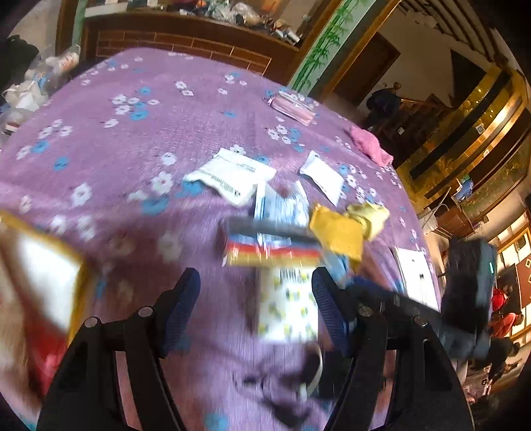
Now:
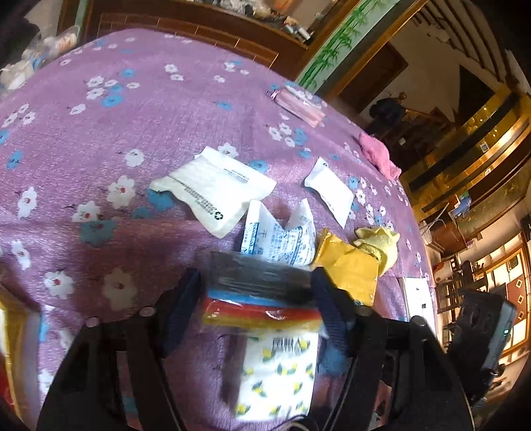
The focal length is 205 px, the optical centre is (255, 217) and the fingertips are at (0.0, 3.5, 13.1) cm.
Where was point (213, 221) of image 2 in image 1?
[233, 198]
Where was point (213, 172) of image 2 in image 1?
[229, 166]
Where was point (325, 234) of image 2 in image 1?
[316, 205]
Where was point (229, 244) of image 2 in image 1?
[246, 212]
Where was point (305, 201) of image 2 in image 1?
[298, 182]
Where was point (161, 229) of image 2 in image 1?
[197, 204]
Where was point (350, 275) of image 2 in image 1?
[339, 234]
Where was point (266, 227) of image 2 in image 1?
[270, 199]
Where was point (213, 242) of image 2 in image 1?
[234, 211]
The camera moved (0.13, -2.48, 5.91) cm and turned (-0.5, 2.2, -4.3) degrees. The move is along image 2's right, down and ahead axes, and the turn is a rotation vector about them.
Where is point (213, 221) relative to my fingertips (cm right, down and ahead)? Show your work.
Same point in image 1: (233, 198)
Lens distortion: small
With the camera's turn undone = (233, 198) rotated by (0.5, -2.2, 4.3) degrees = (227, 194)
Parallax in y = 194 - 221 = -27 px
Pixels from centre = 194 - 217 = -23 px
Depth = (focal length * move down - pixels from centre * move ahead) / parallax = (205 * (-2.48) - (-23) * 5.91) / (-27) = (-508.4 - (-135.93)) / (-27) = -372.47 / (-27) = 13.8 cm
Right of the camera = (x - centre x) * depth / focal length = (213 - 255) * 13.8 / 205 = -2.8 cm
Down from the camera = (y - centre y) * depth / focal length = (221 - 217) * 13.8 / 205 = 0.3 cm
From the fingertips = (right, down, depth) - fingertips = (-2.8, 0.3, 13.8) - (0.0, 3.5, 13.1) = (-2.8, -3.2, 0.7) cm
If I closed now, would that point be between the fingertips? no
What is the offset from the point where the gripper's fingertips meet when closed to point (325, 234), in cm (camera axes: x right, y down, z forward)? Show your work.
Same point in image 1: (316, 205)
Lens distortion: small
With the camera's turn undone = (316, 205) rotated by (0.5, -2.2, 4.3) degrees = (308, 208)
Parallax in y = 208 - 234 = -26 px
Pixels from centre = 208 - 217 = -9 px
Depth = (focal length * move down - pixels from centre * move ahead) / parallax = (205 * (-2.48) - (-9) * 5.91) / (-26) = (-508.4 - (-53.19)) / (-26) = -455.21 / (-26) = 17.5 cm
Right of the camera ≈ 6.2 cm
Down from the camera ≈ 1.5 cm
From the fingertips = (right, down, depth) - fingertips = (6.2, 1.5, 17.5) - (0.0, 3.5, 13.1) = (6.2, -2.0, 4.4) cm
If I closed now, would that point be between the fingertips? no
